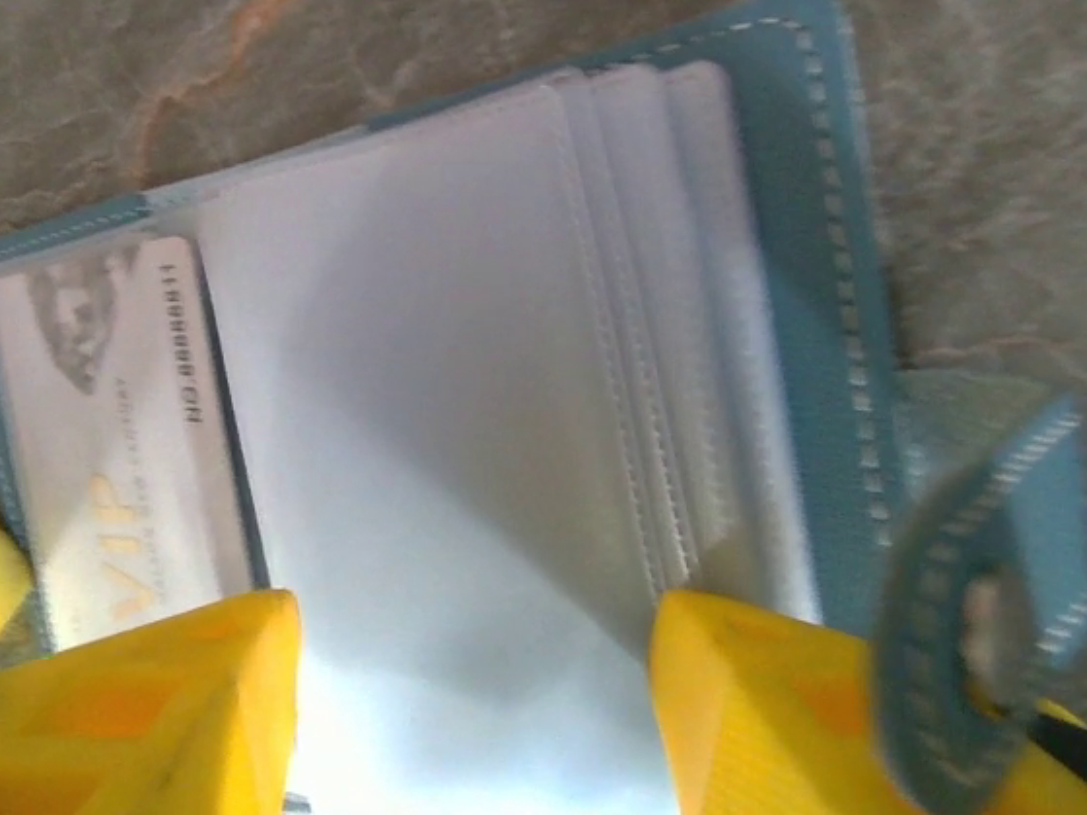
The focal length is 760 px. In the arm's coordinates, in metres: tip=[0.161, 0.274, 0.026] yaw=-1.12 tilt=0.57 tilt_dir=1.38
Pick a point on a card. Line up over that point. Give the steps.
Card: at (113, 446)
Where the gripper would land: (502, 609)
Offset right in the image: about -0.071 m
Offset up in the image: about 0.014 m
Image right, in the arm's axes = (cos(yaw), sin(yaw)) = (cos(-1.12), sin(-1.12)) = (0.436, -0.900)
Image up, in the arm's axes = (-sin(yaw), cos(yaw)) = (0.900, 0.436)
Move = offset right * image right + offset up * image up = -0.071 * (0.436, -0.900) + 0.014 * (0.900, 0.436) = (-0.018, 0.070) m
Target = tip + move = (0.161, 0.274) + (-0.018, 0.070) = (0.143, 0.344) m
Distance to move = sqrt((-0.018)^2 + 0.070^2) = 0.072 m
Lined up before moving (within 0.02 m)? 0.072 >= 0.02, so no
